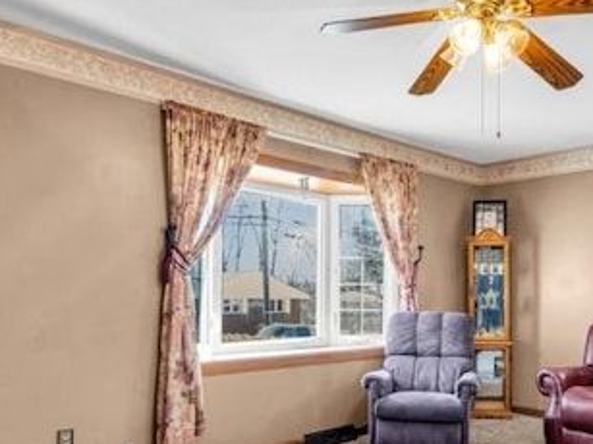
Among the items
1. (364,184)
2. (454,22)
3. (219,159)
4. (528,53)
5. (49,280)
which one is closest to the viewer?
(528,53)

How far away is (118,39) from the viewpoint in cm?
371

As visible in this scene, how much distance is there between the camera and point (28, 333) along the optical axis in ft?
11.7

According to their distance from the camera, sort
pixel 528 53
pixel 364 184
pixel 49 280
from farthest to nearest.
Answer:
pixel 364 184 > pixel 49 280 > pixel 528 53

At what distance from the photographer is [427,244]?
18.8ft

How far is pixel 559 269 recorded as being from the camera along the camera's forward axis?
17.8ft

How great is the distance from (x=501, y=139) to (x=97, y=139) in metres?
3.29

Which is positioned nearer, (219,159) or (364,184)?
(219,159)

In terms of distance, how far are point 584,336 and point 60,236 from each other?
4.39 meters

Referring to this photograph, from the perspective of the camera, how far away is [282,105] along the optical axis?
4.67 metres

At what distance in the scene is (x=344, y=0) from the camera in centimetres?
302

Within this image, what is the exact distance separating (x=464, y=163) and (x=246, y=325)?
2.93 meters

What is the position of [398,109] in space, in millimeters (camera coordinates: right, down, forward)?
(800, -852, 4549)

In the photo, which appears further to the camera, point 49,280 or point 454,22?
point 49,280

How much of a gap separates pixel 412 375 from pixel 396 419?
2.04 feet

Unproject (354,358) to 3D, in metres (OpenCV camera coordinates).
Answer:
(0.51, 1.19, 5.02)

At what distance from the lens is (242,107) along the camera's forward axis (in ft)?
14.8

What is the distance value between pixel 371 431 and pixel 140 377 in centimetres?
170

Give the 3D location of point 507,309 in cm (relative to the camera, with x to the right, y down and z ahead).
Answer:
(211, 87, 557)

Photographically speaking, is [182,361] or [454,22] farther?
[182,361]

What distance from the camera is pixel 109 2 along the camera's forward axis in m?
3.27

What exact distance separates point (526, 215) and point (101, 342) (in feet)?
13.5

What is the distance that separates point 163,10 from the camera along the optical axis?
10.8 feet
